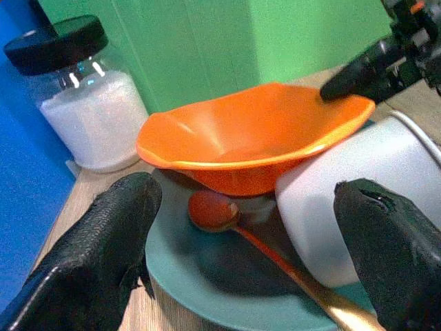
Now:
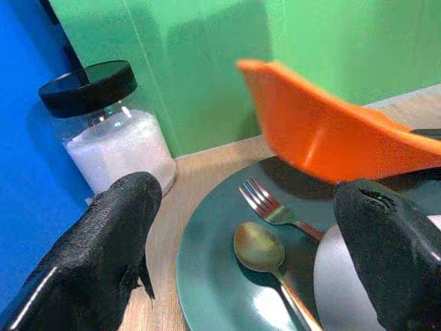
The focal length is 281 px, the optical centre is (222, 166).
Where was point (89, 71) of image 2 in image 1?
[57, 27]
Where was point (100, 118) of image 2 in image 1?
[71, 74]
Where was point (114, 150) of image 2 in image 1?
[89, 109]
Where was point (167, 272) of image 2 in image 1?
hidden
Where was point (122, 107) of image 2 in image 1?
[94, 64]
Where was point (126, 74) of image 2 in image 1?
[96, 29]
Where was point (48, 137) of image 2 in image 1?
[20, 97]
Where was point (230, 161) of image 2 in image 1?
hidden
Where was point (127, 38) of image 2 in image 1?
out of view
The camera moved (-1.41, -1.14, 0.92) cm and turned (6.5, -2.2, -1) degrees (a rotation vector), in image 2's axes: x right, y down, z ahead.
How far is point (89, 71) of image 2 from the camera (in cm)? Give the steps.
In image 1: (57, 27)
Lens distortion: small
Without the rotation = (57, 27) rotated by (-6.5, 2.2, 1) degrees = (81, 65)
Shift in x = 81 - 89 = -8 px, too small to triangulate
Depth by eye ≈ 30.5 cm
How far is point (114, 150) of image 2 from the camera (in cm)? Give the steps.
In image 1: (89, 109)
Lens distortion: small
Without the rotation = (89, 109) rotated by (-6.5, 2.2, 1) degrees = (105, 140)
Shift in y = 140 - 150 = -10 px
Pixels from centre = 140 - 166 = -26 px
Depth = (focal length · move down - pixels from centre · move ahead) / shift = (281 · (-1.14) - (-26) · 0.92) / (-10) = (-320.34 - (-23.92)) / (-10) = -296.42 / (-10) = 29.6 cm
